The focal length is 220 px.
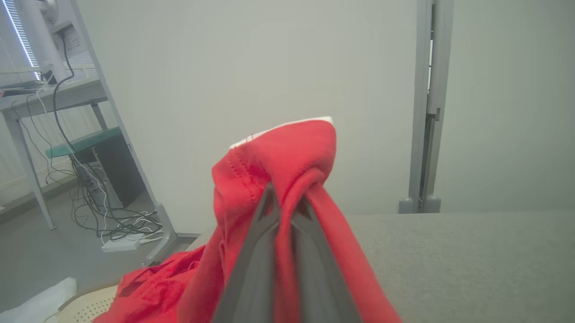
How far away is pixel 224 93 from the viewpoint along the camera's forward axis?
0.66 meters

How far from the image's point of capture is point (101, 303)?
662mm

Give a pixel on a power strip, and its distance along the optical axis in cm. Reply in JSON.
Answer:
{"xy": [119, 244], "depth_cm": 109.7}

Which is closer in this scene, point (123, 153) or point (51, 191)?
point (123, 153)

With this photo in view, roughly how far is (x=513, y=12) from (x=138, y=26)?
0.95 metres

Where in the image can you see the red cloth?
[288, 153]

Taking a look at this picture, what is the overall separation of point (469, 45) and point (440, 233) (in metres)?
0.45

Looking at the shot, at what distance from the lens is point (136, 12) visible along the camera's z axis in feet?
2.00

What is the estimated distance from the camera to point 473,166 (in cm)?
59.5

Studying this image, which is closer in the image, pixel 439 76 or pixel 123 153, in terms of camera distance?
pixel 439 76

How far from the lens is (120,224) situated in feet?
4.21

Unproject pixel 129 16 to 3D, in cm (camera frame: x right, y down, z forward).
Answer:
(-46.4, -45.7, 61.9)

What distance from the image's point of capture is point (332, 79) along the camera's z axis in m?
0.57

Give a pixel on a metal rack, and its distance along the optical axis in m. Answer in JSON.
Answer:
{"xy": [100, 117], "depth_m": 1.671}

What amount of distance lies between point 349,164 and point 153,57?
2.225 feet

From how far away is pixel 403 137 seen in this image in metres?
0.60

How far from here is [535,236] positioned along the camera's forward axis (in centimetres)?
30.7

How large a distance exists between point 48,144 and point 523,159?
310.5 cm

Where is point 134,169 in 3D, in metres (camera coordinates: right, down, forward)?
(-1.146, -0.020, 1.619)

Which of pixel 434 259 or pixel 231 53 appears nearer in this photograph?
pixel 434 259
